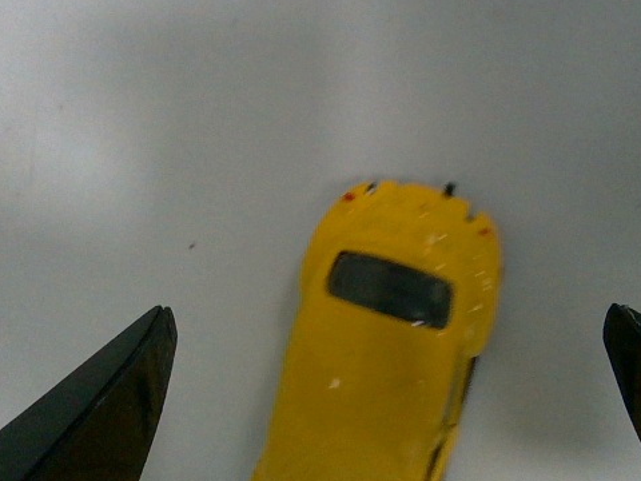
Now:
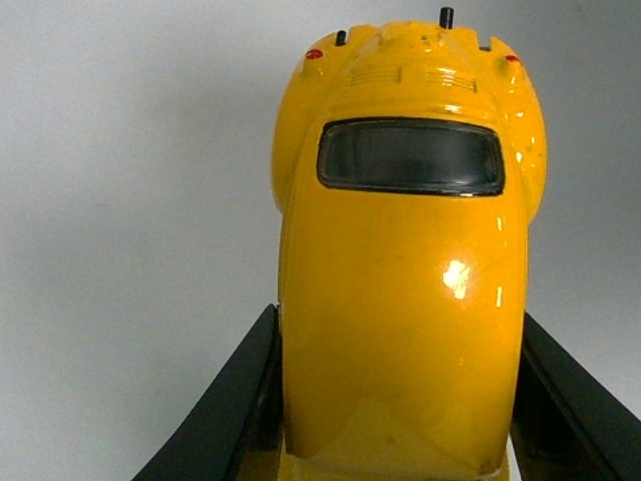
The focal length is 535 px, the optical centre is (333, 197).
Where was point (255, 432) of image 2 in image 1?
on the gripper
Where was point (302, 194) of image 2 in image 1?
moved
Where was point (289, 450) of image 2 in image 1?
moved
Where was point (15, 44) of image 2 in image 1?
out of view
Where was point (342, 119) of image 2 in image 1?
moved
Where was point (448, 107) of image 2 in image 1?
moved
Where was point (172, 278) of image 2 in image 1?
[20, 392]
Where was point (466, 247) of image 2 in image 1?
moved
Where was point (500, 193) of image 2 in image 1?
moved
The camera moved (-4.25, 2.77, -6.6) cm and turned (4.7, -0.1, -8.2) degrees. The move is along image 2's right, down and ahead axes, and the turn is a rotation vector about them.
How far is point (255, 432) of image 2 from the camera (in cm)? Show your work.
Same point in image 1: it moves with the camera, so can't triangulate
Depth by eye ≈ 7.0 cm
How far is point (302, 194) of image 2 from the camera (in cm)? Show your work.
Same point in image 1: it moved, so can't triangulate
Depth by eye ≈ 8.0 cm
